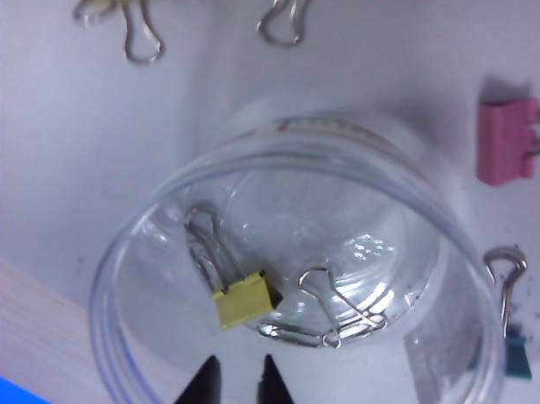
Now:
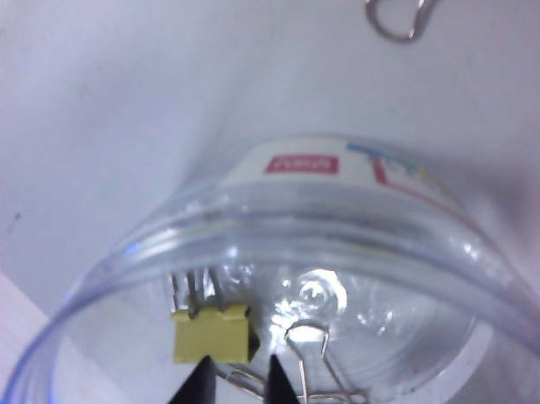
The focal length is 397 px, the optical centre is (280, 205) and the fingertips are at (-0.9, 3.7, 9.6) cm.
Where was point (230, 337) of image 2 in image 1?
[256, 296]
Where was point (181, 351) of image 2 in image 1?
[225, 319]
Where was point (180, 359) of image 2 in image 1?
[226, 326]
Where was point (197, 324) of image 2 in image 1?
[230, 296]
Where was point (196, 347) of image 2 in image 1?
[235, 313]
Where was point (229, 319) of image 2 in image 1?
[250, 282]
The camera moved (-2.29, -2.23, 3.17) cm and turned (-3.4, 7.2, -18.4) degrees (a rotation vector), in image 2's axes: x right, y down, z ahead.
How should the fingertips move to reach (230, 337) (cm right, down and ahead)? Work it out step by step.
Match in image 1: (256, 296)
Lens distortion: small
Corrected for the turn = (256, 296) rotated by (3.4, -7.2, 18.4) degrees = (182, 253)
Parallax in y = 253 - 337 = -84 px
Pixels from centre = 253 - 205 = 48 px
Depth = (focal length × move down - pixels from centre × move ahead) / parallax = (397 × (-2.23) - 48 × 3.17) / (-84) = (-885.31 - 152.16) / (-84) = -1037.47 / (-84) = 12.4 cm
Right of the camera = (x - centre x) × depth / focal length = (230 - 280) × 12.4 / 397 = -1.6 cm
Down from the camera = (y - centre y) × depth / focal length = (337 - 205) × 12.4 / 397 = 4.1 cm
Offset = (right, down, depth) - fingertips = (-1.6, 4.1, 12.4) - (-0.9, 3.7, 9.6) = (-0.7, 0.4, 2.8) cm
Between the fingers? no
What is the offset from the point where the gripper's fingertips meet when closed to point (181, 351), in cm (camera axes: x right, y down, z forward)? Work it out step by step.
Match in image 1: (225, 319)
Lens distortion: small
Corrected for the turn = (225, 319) rotated by (3.4, -7.2, 18.4) degrees = (145, 266)
Parallax in y = 266 - 351 = -85 px
Pixels from centre = 266 - 205 = 61 px
Depth = (focal length × move down - pixels from centre × move ahead) / parallax = (397 × (-2.23) - 61 × 3.17) / (-85) = (-885.31 - 193.37) / (-85) = -1078.68 / (-85) = 12.7 cm
Right of the camera = (x - centre x) × depth / focal length = (181 - 280) × 12.7 / 397 = -3.2 cm
Down from the camera = (y - centre y) × depth / focal length = (351 - 205) × 12.7 / 397 = 4.7 cm
Offset = (right, down, depth) - fingertips = (-3.2, 4.7, 12.7) - (-0.9, 3.7, 9.6) = (-2.3, 1.0, 3.1) cm
Between the fingers? no
